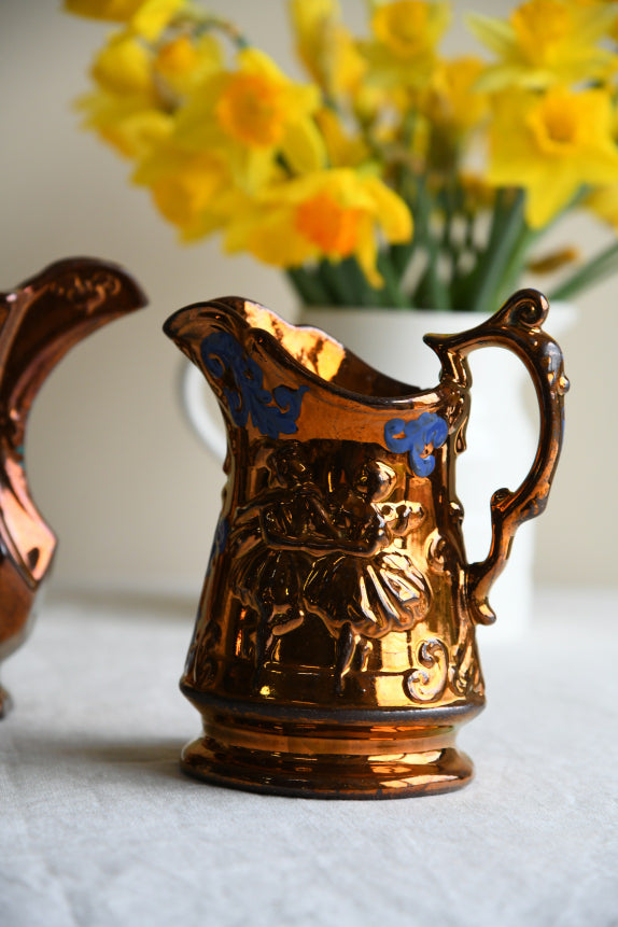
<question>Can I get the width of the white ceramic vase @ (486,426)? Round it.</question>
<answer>Close to 0.14 m.</answer>
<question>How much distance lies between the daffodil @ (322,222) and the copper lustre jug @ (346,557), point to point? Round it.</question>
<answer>approx 0.23 m</answer>
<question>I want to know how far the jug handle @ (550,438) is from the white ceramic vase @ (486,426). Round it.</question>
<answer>Approximately 0.26 m.</answer>
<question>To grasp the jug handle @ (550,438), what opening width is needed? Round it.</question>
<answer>Close to 0.04 m.</answer>
